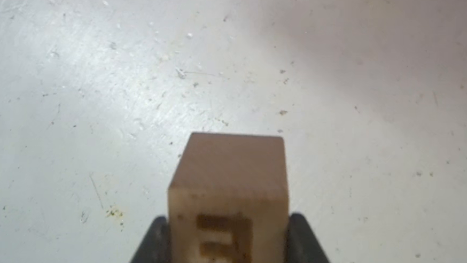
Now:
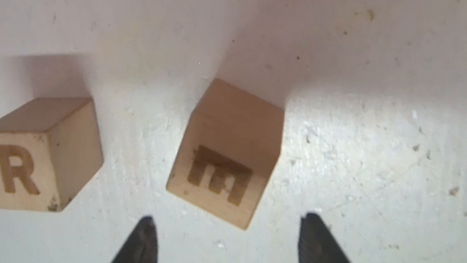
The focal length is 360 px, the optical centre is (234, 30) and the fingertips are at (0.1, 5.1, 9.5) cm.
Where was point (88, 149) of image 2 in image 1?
out of view
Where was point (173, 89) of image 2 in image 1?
out of view
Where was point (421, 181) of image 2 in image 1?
[270, 93]
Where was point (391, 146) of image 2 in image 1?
[269, 61]
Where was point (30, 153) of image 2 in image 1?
out of view
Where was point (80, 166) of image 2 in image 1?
out of view
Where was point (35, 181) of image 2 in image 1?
out of view
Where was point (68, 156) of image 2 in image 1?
out of view
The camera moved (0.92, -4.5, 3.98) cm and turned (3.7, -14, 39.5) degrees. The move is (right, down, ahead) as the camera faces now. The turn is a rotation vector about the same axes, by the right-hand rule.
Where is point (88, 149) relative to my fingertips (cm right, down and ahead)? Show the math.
In image 1: out of view, so can't triangulate
Depth by eye: about 15.0 cm
Right of the camera: about -6.1 cm
Down from the camera: about 4.6 cm
From the fingertips = (right, down, depth) - fingertips = (-6.1, 4.6, 15.0) - (0.1, 5.1, 9.5) = (-6.2, -0.5, 5.5) cm
Would the fingertips close on that exact spot? no
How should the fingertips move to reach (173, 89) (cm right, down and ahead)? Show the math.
In image 1: out of view, so can't triangulate
Depth by eye: about 14.7 cm
Right of the camera: about -2.5 cm
Down from the camera: about 2.2 cm
From the fingertips = (right, down, depth) - fingertips = (-2.5, 2.2, 14.7) - (0.1, 5.1, 9.5) = (-2.6, -2.9, 5.2) cm
Would the fingertips close on that exact spot? no
